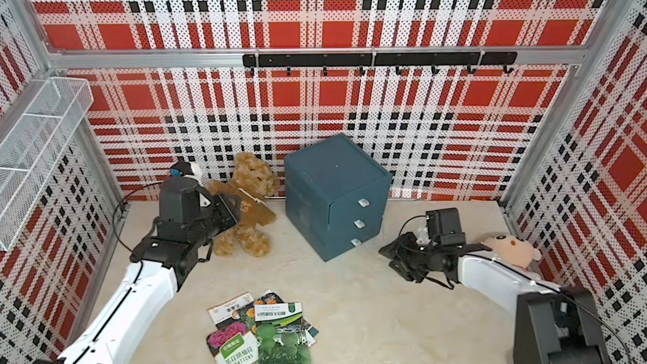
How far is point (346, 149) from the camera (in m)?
1.074
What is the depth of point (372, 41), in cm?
91.2
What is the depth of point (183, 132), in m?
1.102
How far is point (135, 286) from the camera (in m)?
0.543
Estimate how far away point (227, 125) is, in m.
1.091
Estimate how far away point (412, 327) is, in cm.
97.6
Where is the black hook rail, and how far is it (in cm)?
(507, 60), 90.9 cm
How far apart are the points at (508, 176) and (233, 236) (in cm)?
82.0
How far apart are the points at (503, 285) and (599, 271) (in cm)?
47.7
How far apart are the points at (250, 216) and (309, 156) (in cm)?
23.9
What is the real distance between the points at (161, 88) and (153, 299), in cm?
64.7
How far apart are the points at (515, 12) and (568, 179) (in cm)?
42.2
